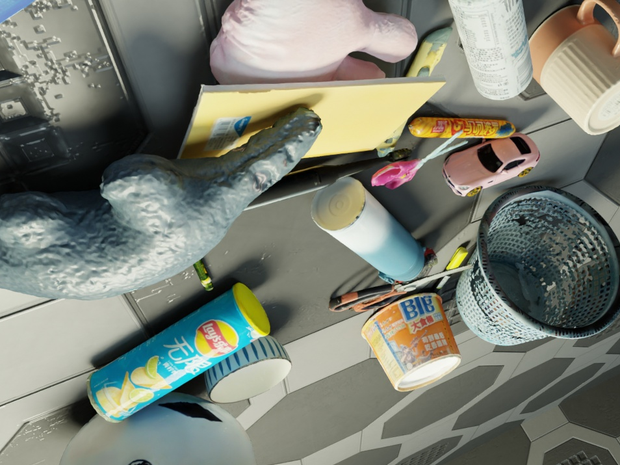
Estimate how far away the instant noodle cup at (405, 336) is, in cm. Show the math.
Opposite edges: (394, 302), (434, 382)
True span across the view ≈ 14.8 cm
Span in pixels = √((434 − 394)² + (382 − 302)²) = 89 px
Focal length ≈ 600 px
Distance from the camera = focal length × true span ÷ span in pixels = 600 × 14.8 ÷ 89 = 99.8 cm
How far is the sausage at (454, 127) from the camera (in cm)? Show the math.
Opposite edges: (408, 127), (515, 127)
True span across the view ≈ 11.8 cm
Span in pixels = 515 − 408 = 107 px
Distance from the camera = focal length × true span ÷ span in pixels = 600 × 11.8 ÷ 107 = 66.2 cm
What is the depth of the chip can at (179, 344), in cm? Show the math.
Opposite edges: (91, 403), (261, 304)
True span across the view ≈ 23.4 cm
Span in pixels = √((261 − 91)² + (403 − 304)²) = 197 px
Distance from the camera = focal length × true span ÷ span in pixels = 600 × 23.4 ÷ 197 = 71.3 cm
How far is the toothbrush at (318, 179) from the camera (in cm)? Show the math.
Opposite edges: (260, 194), (412, 151)
True span across the view ≈ 15.9 cm
Span in pixels = √((412 − 260)² + (194 − 151)²) = 158 px
Distance from the camera = focal length × true span ÷ span in pixels = 600 × 15.9 ÷ 158 = 60.4 cm
